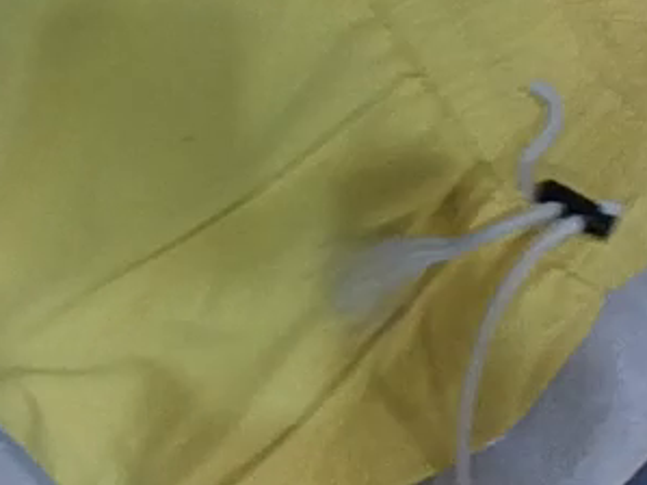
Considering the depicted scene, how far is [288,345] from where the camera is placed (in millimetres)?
213

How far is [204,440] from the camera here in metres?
0.22

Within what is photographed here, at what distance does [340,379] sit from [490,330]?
0.155ft

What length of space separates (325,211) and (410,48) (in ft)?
0.17

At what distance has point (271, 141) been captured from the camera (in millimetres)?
210

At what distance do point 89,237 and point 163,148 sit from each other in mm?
34

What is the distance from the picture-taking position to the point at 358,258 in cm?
20.8

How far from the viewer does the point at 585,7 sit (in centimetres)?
22.7

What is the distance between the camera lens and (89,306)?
20.8cm

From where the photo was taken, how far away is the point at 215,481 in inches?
8.65

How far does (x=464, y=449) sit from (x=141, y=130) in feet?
0.46

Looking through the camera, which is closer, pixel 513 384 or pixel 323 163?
pixel 323 163

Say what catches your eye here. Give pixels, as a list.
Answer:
- smooth white cord [477, 345]

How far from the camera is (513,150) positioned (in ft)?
0.72

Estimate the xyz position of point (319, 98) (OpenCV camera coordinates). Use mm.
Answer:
(-1, -42, 212)

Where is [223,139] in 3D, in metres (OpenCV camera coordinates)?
(-0.028, -0.029, 0.208)

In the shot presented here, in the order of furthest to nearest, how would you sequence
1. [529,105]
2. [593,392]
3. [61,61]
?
[593,392], [529,105], [61,61]

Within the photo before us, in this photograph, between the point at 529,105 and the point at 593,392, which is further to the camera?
the point at 593,392
